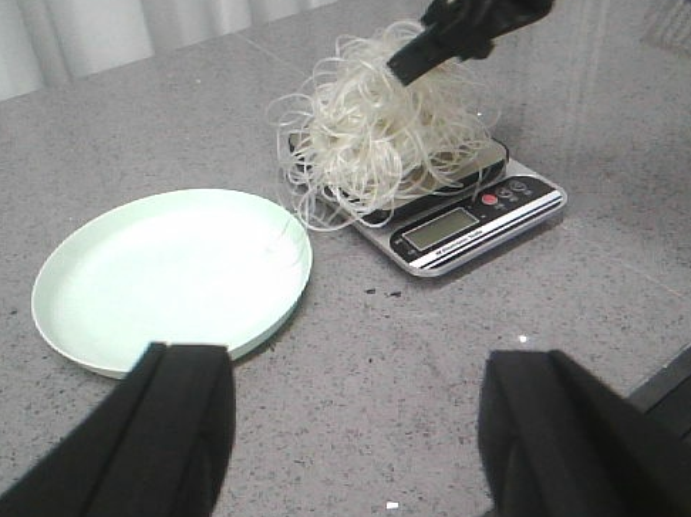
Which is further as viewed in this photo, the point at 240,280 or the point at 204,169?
the point at 204,169

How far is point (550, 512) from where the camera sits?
82 millimetres

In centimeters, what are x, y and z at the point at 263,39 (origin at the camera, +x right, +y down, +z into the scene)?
(-9.9, -26.5, 83.7)

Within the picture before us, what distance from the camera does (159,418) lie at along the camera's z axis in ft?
0.309

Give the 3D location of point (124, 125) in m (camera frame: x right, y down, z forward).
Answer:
(-0.215, -0.130, 0.682)

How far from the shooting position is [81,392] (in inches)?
16.60

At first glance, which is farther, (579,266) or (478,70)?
(478,70)

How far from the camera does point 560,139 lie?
0.614m

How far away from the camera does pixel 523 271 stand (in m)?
0.480

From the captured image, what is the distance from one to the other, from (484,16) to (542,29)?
463 mm

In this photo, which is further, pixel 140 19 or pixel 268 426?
pixel 140 19

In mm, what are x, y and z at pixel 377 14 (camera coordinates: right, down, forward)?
(41, -309, 875)

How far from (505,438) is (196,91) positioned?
0.687 m

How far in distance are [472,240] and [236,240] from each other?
0.172 m

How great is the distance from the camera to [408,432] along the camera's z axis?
386mm

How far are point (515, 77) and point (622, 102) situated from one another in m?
0.112

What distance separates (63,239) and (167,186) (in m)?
0.094

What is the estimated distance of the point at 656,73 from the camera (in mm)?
704

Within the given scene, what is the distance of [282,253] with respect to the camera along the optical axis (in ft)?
1.620

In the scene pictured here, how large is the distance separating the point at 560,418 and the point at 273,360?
346 mm

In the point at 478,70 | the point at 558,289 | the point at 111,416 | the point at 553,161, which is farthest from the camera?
the point at 478,70

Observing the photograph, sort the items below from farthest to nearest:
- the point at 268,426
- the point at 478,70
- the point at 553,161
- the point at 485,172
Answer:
the point at 478,70 > the point at 553,161 > the point at 485,172 > the point at 268,426

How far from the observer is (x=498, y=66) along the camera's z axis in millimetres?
740
